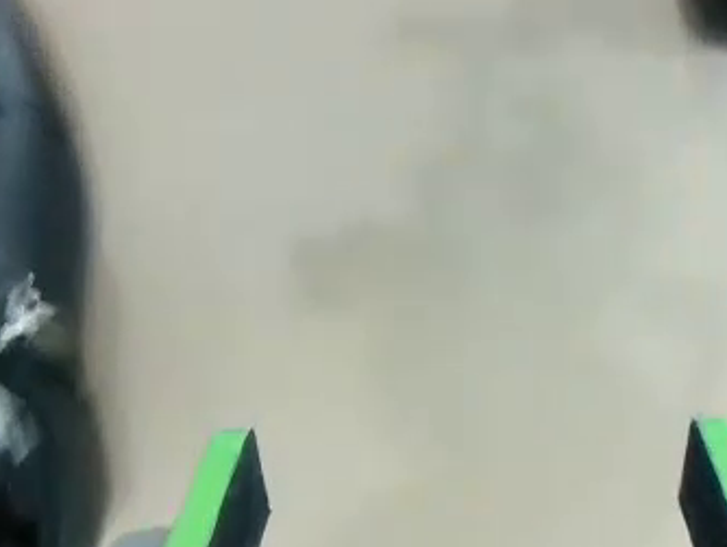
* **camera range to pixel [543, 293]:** 0.372 m.
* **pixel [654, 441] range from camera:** 0.394 m.
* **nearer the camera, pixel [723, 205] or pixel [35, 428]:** Pixel [35, 428].
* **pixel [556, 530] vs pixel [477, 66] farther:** Pixel [556, 530].
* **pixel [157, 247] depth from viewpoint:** 0.354 m.
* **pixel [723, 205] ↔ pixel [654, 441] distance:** 0.130 m.
